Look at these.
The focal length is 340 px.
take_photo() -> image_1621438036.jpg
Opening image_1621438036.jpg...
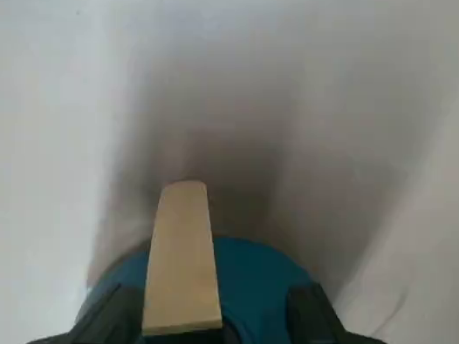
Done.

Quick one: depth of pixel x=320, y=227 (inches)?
11.6

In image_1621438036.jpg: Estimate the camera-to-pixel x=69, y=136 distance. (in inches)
9.4

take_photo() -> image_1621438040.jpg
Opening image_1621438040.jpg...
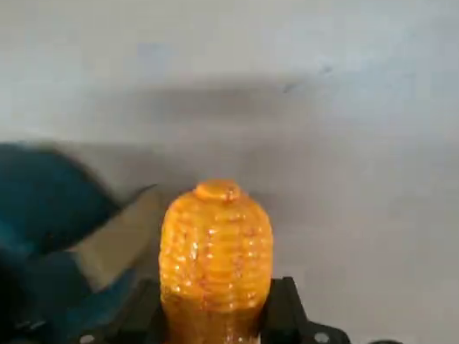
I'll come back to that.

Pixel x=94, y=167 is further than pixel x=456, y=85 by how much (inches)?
2.8

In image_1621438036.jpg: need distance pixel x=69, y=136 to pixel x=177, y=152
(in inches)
3.0

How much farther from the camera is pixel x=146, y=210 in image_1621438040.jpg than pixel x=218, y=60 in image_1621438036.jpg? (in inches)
2.8

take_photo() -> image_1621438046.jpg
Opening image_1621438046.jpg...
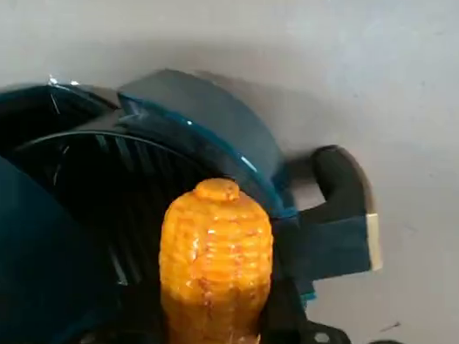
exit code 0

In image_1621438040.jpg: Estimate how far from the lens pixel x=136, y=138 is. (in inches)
12.4

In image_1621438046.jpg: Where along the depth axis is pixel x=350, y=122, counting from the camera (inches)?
10.6

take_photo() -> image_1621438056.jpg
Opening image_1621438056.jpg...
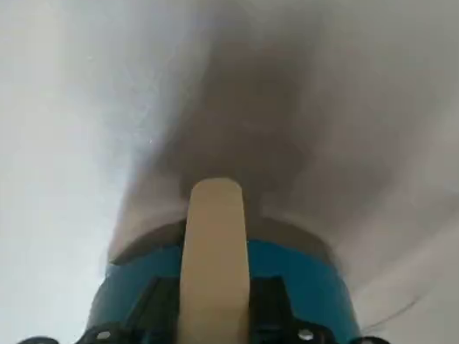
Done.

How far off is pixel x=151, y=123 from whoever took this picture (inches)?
8.0

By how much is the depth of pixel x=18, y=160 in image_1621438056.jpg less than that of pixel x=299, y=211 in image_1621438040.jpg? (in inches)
3.6

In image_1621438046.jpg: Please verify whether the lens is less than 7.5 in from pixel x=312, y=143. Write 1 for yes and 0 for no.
0

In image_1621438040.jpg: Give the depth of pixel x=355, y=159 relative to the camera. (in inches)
11.3

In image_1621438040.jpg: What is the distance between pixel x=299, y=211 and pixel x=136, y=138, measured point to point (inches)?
6.5

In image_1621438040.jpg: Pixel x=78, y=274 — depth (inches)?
8.5

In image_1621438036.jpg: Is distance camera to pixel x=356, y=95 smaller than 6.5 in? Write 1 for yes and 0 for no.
0

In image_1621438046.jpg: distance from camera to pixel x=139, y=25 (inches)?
10.5

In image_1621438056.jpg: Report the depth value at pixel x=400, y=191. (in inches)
9.6

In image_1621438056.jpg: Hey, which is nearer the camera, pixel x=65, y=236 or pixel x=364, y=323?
pixel x=65, y=236

